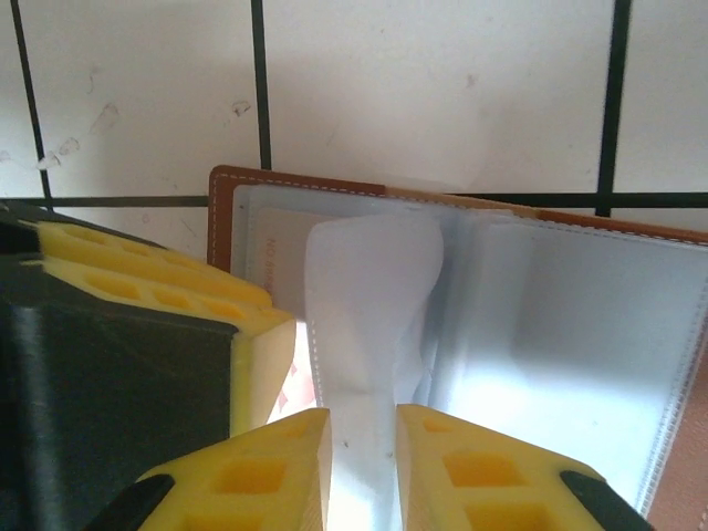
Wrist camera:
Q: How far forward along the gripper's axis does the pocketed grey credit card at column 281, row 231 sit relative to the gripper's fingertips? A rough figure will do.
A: 2 in.
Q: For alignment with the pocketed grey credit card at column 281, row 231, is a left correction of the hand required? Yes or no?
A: Yes.
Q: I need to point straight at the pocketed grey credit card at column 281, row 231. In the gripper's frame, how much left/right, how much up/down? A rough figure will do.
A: 1 in left, 1 in up.
